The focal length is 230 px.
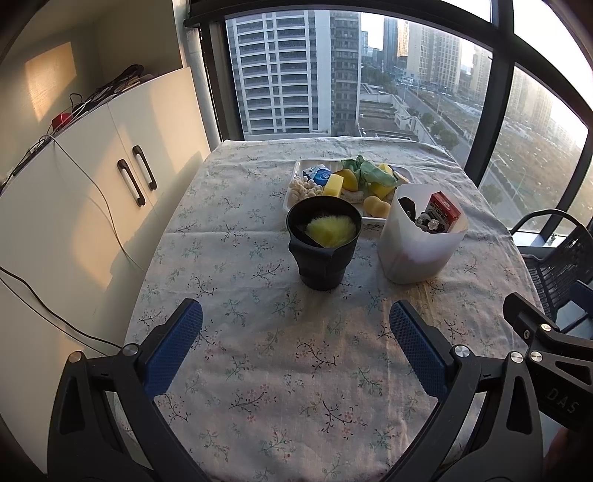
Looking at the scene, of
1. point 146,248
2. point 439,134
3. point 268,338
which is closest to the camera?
point 268,338

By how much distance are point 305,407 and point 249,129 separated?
0.99 m

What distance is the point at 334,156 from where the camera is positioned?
58.4 centimetres

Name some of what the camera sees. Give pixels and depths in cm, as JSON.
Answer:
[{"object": "flowered cloth", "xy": [281, 356], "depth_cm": 26.5}]

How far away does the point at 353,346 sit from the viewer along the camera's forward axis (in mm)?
269

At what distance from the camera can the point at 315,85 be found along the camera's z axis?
77.4 cm

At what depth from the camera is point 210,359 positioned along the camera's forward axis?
0.862 ft

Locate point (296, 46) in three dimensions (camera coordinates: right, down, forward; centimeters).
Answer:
(0.7, -72.7, 65.2)

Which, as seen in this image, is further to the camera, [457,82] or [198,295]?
[457,82]

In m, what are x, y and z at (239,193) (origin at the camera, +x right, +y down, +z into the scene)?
(-0.124, -0.098, 0.496)

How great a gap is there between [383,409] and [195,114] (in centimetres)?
90.2

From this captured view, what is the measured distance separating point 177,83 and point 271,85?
39.2 centimetres

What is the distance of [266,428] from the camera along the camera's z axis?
20.0cm

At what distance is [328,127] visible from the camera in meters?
0.91

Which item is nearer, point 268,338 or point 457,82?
point 268,338

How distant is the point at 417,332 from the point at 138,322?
0.39 metres

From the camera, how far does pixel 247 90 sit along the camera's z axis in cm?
77.9

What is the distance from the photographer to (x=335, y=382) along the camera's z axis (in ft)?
0.78
